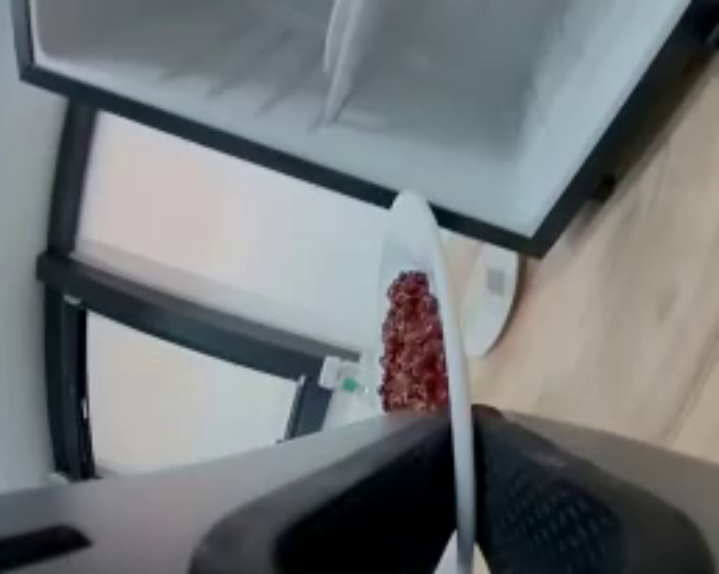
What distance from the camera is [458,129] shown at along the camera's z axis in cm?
33.6

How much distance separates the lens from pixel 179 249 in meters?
1.208

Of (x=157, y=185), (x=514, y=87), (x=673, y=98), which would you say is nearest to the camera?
(x=673, y=98)

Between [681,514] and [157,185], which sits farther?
[157,185]

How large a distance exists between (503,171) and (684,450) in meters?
0.241

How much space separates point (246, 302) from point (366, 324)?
1.146 ft

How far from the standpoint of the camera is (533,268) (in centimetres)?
38.5

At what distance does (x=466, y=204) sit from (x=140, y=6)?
339 millimetres

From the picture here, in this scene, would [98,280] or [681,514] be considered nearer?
[681,514]

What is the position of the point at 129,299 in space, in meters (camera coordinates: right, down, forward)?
(-0.648, 0.051, 1.188)

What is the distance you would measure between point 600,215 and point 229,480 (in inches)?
12.03

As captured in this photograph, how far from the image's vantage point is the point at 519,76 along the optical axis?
37.2 centimetres

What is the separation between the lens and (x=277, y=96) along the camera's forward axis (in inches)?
12.19

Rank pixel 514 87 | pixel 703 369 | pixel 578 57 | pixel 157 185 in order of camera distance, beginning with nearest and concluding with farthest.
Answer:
pixel 703 369, pixel 578 57, pixel 514 87, pixel 157 185

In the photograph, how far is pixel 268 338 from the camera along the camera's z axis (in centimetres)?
121.4

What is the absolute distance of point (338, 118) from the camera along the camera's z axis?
12.18 inches

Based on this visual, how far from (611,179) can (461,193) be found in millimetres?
121

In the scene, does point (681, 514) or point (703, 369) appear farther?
point (703, 369)

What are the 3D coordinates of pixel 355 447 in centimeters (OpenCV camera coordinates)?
(-0.2, 3.5, 9.5)

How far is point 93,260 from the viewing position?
1.245 meters

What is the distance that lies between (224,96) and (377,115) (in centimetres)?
12.0

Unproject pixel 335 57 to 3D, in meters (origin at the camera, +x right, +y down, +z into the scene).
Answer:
(-0.023, -0.159, 0.272)

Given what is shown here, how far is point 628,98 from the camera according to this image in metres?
0.200
